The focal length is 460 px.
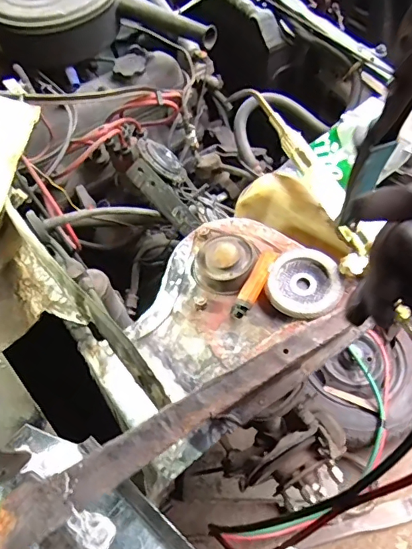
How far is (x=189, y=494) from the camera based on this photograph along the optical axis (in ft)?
4.23

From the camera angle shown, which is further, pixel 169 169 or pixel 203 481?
pixel 203 481

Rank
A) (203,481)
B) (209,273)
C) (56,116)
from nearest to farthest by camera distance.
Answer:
(209,273), (56,116), (203,481)

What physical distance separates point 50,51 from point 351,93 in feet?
1.86

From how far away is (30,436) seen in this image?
46.2cm

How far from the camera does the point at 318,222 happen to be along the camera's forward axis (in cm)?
56.3

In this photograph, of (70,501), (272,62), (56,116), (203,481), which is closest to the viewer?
(70,501)

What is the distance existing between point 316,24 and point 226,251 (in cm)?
63.6

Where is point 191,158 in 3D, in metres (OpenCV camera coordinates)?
(-0.027, -0.228, 0.925)

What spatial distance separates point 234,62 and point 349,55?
0.24m

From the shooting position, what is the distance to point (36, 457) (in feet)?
1.49

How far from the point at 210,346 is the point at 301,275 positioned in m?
0.13

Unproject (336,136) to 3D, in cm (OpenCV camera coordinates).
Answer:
(17.3, -18.2, 61.7)

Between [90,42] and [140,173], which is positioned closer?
[140,173]

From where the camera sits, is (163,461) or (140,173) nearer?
(163,461)

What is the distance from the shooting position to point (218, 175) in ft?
2.98

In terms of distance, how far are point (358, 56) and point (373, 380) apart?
0.94m

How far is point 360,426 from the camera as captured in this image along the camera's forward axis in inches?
51.19

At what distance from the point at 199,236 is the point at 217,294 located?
8.5 cm

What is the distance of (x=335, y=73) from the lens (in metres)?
0.96

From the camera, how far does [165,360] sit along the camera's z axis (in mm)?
497

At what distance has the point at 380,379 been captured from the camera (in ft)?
4.61

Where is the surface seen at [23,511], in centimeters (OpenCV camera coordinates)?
(-14.4, 18.7, 36.1)
